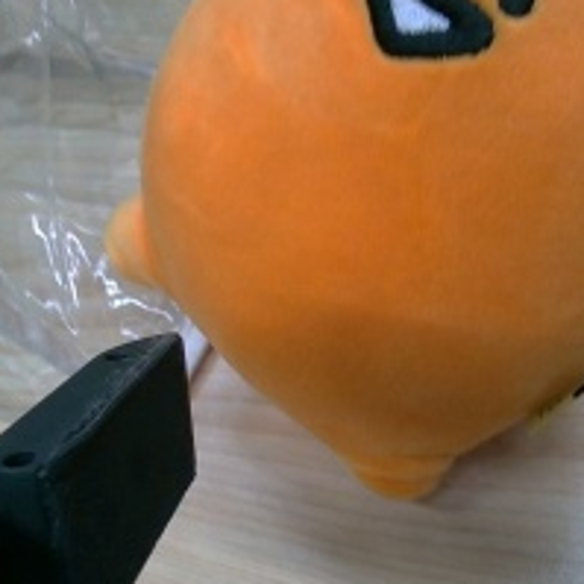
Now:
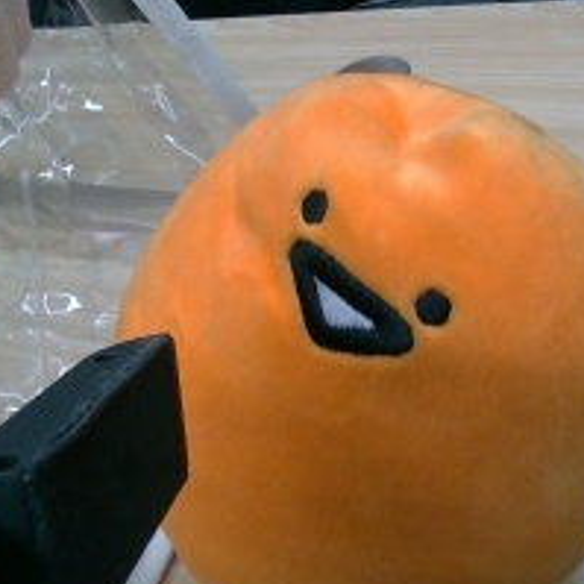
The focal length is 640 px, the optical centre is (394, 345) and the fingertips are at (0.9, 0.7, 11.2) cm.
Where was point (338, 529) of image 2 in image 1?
[397, 261]
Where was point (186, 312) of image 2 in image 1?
[238, 44]
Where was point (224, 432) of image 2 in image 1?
[279, 162]
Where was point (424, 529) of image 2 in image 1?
[484, 258]
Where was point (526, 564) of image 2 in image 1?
out of view
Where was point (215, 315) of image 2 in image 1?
[273, 39]
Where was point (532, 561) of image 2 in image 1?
out of view
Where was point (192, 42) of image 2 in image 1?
out of view
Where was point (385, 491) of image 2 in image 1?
[451, 210]
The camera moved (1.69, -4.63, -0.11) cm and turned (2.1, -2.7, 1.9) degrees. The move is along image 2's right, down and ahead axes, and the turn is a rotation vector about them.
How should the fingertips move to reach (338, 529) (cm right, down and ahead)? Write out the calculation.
In image 1: (397, 261)
Lens distortion: small
Corrected for the turn = (397, 261) rotated by (-2.1, 2.7, -1.9) degrees = (425, 284)
Shift in y = 284 - 529 = -245 px
Pixels from centre = 284 - 345 = -61 px
Depth = (focal length · move down - pixels from centre · move ahead) / shift = (640 · (-4.63) - (-61) · (-0.11)) / (-245) = (-2963.2 - 6.71) / (-245) = -2969.91 / (-245) = 12.1 cm
Right of the camera = (x - centre x) · depth / focal length = (338 - 394) · 12.1 / 640 = -1.1 cm
Down from the camera = (y - centre y) · depth / focal length = (529 - 345) · 12.1 / 640 = 3.5 cm
Offset = (right, down, depth) - fingertips = (-1.1, 3.5, 12.1) - (0.9, 0.7, 11.2) = (-2.0, 2.8, 0.9) cm
Between the fingers? no
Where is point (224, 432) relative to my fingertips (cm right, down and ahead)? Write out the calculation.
In image 1: (279, 162)
Lens distortion: small
Corrected for the turn = (279, 162) rotated by (-2.1, 2.7, -1.9) degrees = (305, 192)
Shift in y = 192 - 432 = -240 px
Pixels from centre = 192 - 345 = -153 px
Depth = (focal length · move down - pixels from centre · move ahead) / shift = (640 · (-4.63) - (-153) · (-0.11)) / (-240) = (-2963.2 - 16.83) / (-240) = -2980.03 / (-240) = 12.4 cm
Right of the camera = (x - centre x) · depth / focal length = (224 - 394) · 12.4 / 640 = -3.3 cm
Down from the camera = (y - centre y) · depth / focal length = (432 - 345) · 12.4 / 640 = 1.7 cm
Offset = (right, down, depth) - fingertips = (-3.3, 1.7, 12.4) - (0.9, 0.7, 11.2) = (-4.2, 1.0, 1.2) cm
Between the fingers? maybe
